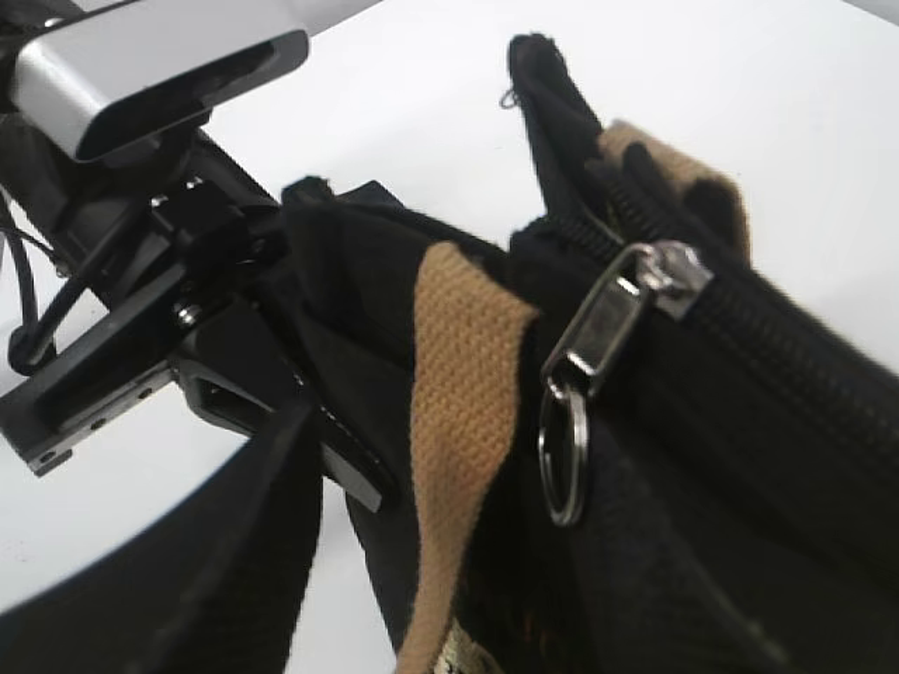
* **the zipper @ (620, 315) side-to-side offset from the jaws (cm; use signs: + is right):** +2.7
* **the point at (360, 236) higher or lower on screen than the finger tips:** higher
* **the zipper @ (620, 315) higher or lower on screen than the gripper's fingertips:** higher
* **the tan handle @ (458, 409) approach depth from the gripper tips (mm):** 13
